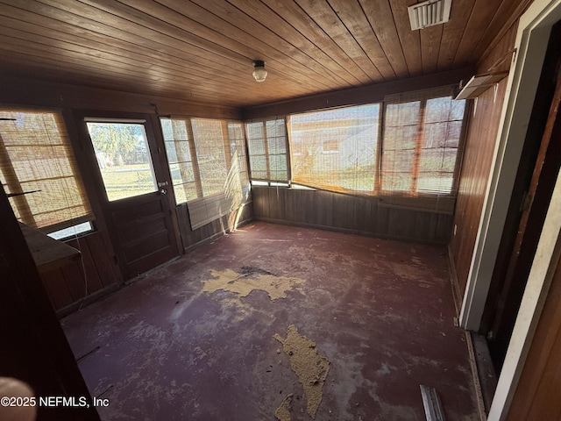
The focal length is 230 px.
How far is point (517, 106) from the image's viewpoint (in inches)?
52.7

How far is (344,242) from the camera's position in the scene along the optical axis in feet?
12.1

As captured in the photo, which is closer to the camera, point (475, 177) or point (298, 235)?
point (475, 177)

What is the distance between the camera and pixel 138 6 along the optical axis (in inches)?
46.0

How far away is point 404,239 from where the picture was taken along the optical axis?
354 cm

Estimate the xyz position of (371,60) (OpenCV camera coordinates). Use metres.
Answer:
(0.87, -1.44, 2.23)

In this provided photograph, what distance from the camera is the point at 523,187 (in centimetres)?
146

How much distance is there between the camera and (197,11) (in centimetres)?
125

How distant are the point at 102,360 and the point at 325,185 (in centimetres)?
349

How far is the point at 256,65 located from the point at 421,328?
8.74 feet

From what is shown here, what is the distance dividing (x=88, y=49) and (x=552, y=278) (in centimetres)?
278

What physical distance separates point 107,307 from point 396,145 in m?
4.05

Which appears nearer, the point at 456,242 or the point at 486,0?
the point at 486,0

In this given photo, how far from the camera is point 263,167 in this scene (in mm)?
4586

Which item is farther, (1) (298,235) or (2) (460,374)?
(1) (298,235)

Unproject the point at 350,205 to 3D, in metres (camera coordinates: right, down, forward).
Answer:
(1.17, -0.08, 3.87)

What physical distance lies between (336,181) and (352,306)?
7.07 ft

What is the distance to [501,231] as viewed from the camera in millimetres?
1567

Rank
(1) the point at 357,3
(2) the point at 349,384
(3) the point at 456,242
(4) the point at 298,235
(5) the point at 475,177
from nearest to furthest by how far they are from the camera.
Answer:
1. (1) the point at 357,3
2. (2) the point at 349,384
3. (5) the point at 475,177
4. (3) the point at 456,242
5. (4) the point at 298,235

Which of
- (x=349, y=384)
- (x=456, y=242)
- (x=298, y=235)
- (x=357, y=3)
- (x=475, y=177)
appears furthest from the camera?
(x=298, y=235)

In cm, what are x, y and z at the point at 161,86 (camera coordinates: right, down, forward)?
(-137, -143, 266)

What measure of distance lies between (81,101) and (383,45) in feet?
9.72

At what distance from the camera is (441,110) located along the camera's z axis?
9.22 feet
